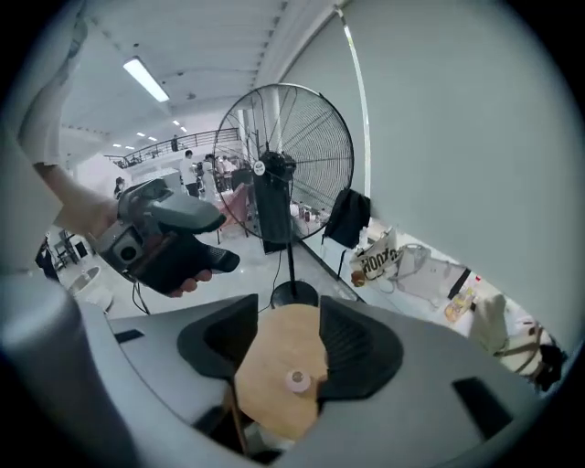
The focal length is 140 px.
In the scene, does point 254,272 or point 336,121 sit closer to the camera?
point 336,121

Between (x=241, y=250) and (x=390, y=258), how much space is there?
193.5cm

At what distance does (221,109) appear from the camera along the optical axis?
230.0 centimetres

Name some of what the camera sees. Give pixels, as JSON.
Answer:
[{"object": "container", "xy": [296, 380]}]

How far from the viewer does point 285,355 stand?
40.1cm

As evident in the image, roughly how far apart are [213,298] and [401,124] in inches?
85.68

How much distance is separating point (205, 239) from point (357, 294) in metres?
2.649

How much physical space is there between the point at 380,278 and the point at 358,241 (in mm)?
355

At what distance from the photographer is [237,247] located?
7.072ft

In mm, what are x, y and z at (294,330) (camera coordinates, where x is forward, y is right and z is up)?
(492, 8, -412)

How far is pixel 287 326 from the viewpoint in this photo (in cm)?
50.8

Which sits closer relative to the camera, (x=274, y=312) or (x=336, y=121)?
(x=336, y=121)

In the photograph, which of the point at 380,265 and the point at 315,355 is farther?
the point at 380,265

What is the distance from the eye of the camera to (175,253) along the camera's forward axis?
0.356ft

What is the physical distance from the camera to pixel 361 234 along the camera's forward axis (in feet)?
3.417

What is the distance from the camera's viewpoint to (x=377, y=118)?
0.705 metres

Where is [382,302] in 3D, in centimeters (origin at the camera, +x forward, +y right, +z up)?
(77.7, 61.0, -49.0)

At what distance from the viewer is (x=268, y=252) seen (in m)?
1.985
